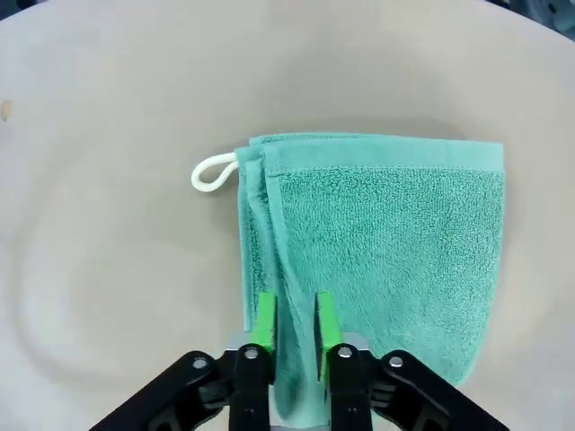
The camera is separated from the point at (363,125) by 20.0 cm.
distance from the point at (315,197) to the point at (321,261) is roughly 3.5 cm
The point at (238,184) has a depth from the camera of 20.4 cm.
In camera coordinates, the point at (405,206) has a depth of 17.1 cm.
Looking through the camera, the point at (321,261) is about 17.7 cm away.
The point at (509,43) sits 19.0 cm from the camera.
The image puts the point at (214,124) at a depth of 19.9 cm.
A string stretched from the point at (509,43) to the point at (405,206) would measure 17.9 cm.
